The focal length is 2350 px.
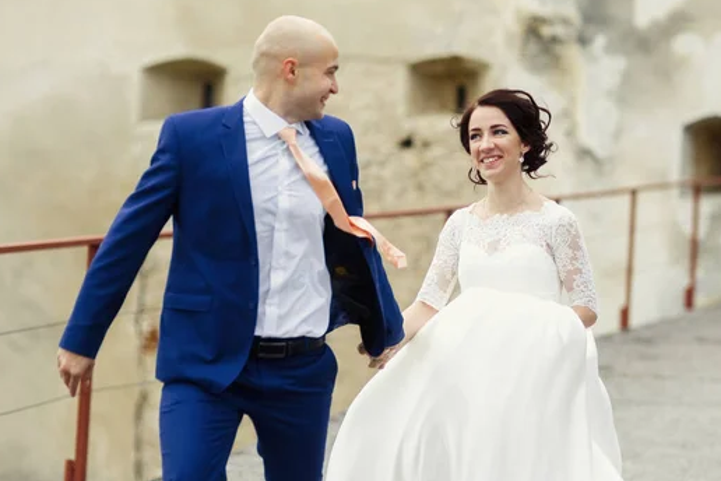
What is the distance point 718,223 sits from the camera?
1735cm

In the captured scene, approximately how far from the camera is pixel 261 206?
4.68 metres

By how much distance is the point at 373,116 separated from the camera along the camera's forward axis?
17.9m

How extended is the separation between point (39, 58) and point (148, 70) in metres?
0.87

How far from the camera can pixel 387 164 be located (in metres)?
18.0

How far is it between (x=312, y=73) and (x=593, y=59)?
1260 centimetres

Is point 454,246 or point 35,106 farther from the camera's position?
point 35,106

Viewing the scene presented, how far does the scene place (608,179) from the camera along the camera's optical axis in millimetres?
17317

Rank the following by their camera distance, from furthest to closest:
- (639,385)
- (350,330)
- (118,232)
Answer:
1. (350,330)
2. (639,385)
3. (118,232)

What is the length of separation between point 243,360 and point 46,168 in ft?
47.2

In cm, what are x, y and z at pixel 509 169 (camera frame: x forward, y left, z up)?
(584, -37, 18)

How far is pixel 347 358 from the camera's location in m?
17.3

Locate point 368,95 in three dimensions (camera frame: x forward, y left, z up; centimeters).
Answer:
(1786, -6, 110)

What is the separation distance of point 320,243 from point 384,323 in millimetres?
312

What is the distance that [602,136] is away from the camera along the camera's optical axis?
56.6ft

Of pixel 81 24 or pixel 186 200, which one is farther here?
pixel 81 24

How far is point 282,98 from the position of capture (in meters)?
4.74

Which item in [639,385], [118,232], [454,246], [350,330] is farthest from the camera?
[350,330]

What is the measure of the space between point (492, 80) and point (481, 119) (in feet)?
38.4

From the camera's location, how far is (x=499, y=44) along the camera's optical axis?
17.2m

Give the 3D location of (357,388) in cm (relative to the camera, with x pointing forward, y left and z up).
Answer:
(1719, 3, -108)

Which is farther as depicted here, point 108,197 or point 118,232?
point 108,197

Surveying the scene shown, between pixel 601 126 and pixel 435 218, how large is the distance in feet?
4.71
